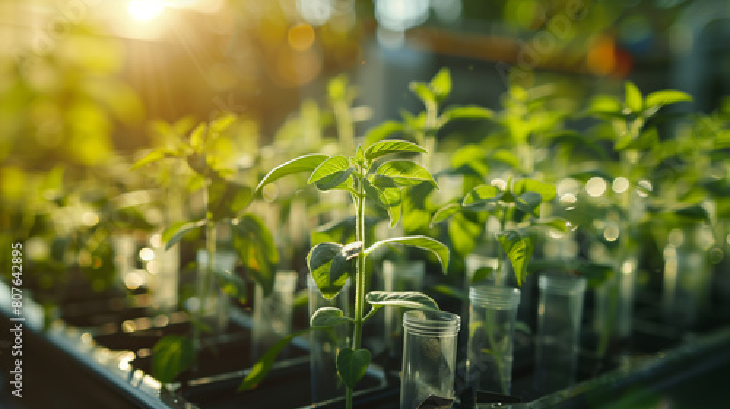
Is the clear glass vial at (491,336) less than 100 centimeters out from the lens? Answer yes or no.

yes

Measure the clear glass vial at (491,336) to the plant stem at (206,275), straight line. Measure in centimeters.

They're about 17.9 centimeters apart.

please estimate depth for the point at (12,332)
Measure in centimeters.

Estimated at 60.8 centimeters.

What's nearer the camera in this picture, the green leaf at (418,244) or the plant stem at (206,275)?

It looks like the green leaf is nearer.

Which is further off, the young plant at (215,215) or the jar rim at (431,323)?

The young plant, by depth.

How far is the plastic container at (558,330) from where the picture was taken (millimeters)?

The camera is 530 millimeters from the plastic container at (558,330).

